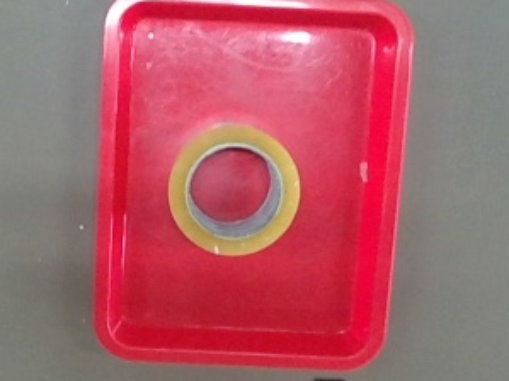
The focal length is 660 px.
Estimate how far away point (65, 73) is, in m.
0.594
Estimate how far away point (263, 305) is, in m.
0.616
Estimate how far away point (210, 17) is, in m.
0.581
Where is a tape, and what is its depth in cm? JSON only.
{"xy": [240, 237], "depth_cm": 55.9}
